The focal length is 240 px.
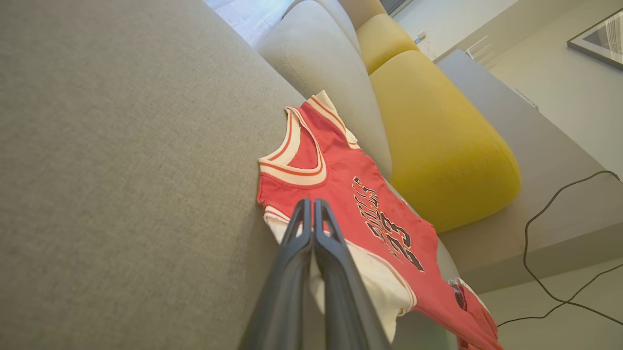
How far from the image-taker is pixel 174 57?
23.4 cm

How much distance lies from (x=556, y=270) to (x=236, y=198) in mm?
1099

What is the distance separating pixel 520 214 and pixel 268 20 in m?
1.814

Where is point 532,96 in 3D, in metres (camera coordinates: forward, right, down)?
(1.356, 1.309, -0.533)

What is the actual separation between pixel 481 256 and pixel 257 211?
913 millimetres

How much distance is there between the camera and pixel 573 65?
1.272 meters

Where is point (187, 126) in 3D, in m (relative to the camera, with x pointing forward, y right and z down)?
(0.205, -0.108, -0.051)

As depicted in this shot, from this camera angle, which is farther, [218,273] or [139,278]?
[218,273]

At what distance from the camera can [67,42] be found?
16.3 cm

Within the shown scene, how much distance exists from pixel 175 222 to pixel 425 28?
2736 millimetres

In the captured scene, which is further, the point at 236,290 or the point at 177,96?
the point at 177,96

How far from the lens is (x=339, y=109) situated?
0.675 metres

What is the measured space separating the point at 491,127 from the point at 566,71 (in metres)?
1.072

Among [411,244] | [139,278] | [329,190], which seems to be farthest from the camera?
[411,244]

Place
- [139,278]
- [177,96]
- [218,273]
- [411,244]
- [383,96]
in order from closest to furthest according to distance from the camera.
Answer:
[139,278] < [218,273] < [177,96] < [411,244] < [383,96]

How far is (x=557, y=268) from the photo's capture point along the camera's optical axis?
764 mm

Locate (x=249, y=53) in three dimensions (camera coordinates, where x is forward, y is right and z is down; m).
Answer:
(0.367, -0.098, -0.207)

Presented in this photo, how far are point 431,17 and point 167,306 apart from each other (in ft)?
9.589

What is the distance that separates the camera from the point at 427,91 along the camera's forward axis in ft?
3.528

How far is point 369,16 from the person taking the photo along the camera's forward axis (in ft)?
7.921

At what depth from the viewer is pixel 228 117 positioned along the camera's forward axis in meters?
0.247

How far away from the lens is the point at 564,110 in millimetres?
1178

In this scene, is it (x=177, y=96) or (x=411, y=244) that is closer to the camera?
(x=177, y=96)
